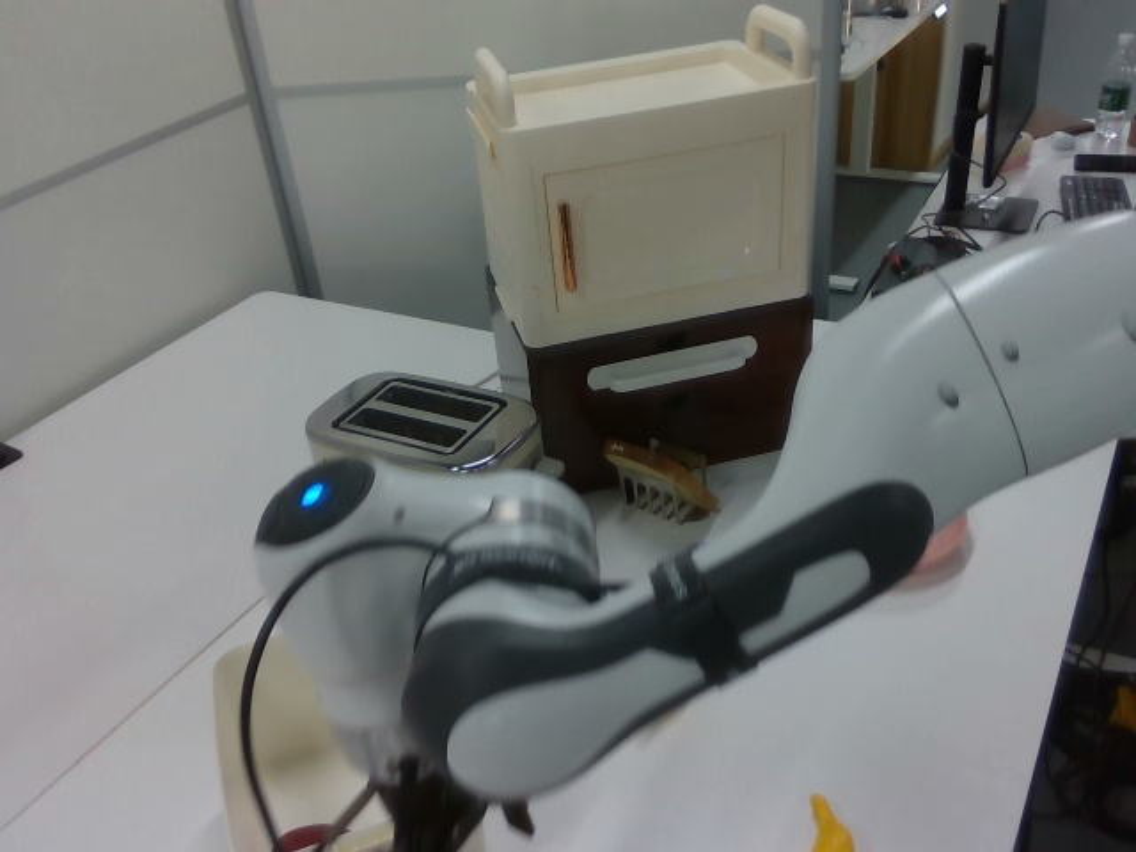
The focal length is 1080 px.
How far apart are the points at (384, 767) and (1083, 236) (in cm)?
45.5
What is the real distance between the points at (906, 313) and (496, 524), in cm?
22.5
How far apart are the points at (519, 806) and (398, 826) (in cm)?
11.2
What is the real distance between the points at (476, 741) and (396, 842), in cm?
23.5
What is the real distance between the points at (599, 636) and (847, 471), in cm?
13.1
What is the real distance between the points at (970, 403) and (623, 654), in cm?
19.0
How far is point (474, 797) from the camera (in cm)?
65.9
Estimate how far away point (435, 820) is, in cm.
65.1
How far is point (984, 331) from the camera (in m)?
0.48
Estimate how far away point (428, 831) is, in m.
0.67
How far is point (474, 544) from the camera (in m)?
0.54
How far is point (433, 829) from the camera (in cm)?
67.5
